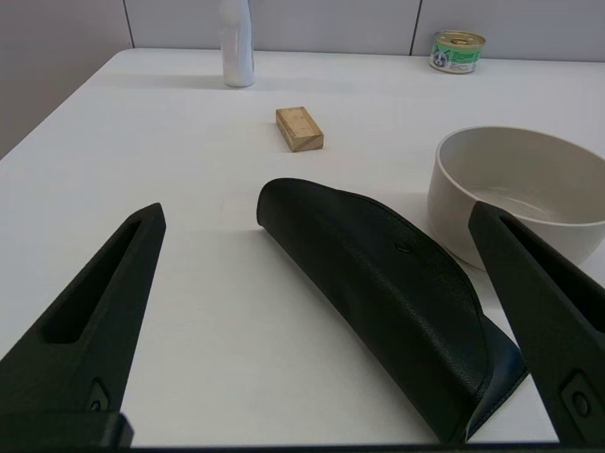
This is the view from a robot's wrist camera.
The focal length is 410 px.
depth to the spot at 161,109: 0.435 m
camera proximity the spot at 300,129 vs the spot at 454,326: The spot at 454,326
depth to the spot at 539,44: 0.579 m
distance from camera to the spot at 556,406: 0.084 m
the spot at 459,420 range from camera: 0.157 m
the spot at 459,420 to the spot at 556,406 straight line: 0.083 m
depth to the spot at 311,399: 0.197 m
